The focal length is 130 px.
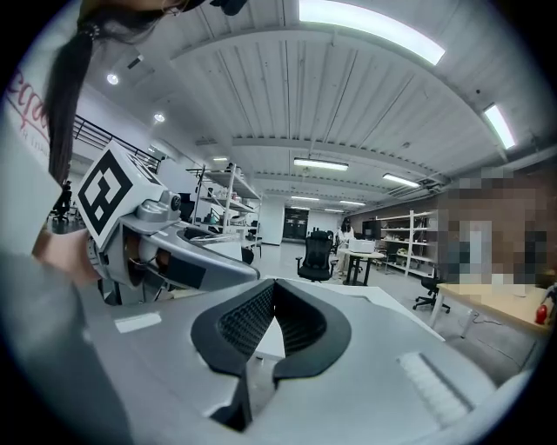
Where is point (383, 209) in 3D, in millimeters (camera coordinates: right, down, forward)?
(3995, -383, 4269)

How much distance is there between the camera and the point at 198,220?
67.78 inches

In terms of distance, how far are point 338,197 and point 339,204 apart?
28.9cm

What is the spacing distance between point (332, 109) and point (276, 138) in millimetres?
1057

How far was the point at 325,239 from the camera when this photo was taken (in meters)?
1.984

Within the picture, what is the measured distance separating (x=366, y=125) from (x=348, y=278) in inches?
105.36

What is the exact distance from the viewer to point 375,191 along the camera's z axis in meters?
3.487

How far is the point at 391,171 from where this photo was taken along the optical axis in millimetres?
2345

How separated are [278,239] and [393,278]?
360.5 centimetres

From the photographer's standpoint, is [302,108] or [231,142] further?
[231,142]

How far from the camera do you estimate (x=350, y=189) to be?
370.5 centimetres

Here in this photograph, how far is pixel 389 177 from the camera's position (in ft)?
7.022

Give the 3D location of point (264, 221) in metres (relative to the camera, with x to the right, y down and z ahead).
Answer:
(-0.545, 0.079, 4.688)

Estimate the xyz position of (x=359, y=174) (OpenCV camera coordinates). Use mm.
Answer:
(2053, -1155, 2989)

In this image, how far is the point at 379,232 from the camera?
3370 mm

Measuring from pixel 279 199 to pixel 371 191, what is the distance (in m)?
3.039

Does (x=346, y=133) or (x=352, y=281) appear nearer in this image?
(x=346, y=133)

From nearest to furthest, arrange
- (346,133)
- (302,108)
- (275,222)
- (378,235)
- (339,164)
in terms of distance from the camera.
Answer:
(302,108)
(346,133)
(339,164)
(378,235)
(275,222)

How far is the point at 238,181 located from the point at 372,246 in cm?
253.1

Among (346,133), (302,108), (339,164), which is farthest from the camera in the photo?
(339,164)

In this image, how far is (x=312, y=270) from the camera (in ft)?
5.915

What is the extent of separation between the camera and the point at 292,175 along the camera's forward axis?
3738mm

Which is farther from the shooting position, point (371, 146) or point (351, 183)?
point (351, 183)
